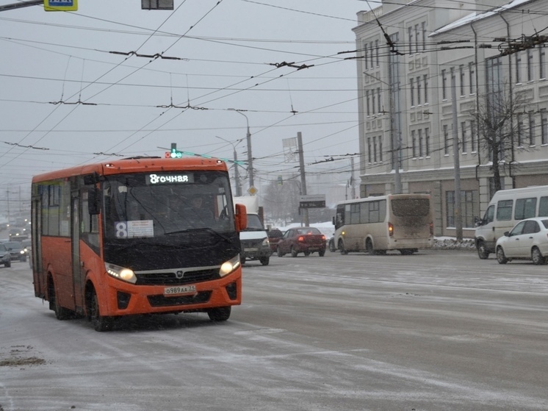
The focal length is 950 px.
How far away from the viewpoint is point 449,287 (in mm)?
20438

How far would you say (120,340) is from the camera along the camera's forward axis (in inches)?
496

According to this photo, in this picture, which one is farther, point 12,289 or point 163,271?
point 12,289

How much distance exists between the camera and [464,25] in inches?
2227

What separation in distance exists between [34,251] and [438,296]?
804cm

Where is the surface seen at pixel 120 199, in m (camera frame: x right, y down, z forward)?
(-2.23, -0.09, 13.76)

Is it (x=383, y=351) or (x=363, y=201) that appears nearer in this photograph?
(x=383, y=351)

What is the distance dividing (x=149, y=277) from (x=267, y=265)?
25.0m

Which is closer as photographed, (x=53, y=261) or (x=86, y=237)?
(x=86, y=237)

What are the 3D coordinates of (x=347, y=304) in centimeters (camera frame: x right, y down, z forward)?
(132, 178, 1695)

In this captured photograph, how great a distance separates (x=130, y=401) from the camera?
777 centimetres

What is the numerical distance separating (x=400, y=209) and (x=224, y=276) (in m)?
32.1

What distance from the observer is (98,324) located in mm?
13875

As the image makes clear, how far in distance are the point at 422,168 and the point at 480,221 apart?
89.2ft

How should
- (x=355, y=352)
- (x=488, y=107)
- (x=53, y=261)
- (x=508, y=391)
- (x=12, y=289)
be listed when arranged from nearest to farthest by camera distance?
1. (x=508, y=391)
2. (x=355, y=352)
3. (x=53, y=261)
4. (x=12, y=289)
5. (x=488, y=107)

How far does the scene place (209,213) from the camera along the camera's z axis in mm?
13930

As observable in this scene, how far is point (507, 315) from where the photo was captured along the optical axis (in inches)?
542

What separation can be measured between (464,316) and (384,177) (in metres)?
55.6

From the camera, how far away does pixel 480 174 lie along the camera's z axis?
56.3 m

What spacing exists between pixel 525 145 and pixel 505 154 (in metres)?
1.18

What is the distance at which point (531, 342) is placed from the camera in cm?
1048

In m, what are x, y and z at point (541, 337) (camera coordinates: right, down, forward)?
(3.07, 1.52, 10.87)

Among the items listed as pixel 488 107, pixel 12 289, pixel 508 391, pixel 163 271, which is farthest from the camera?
pixel 488 107
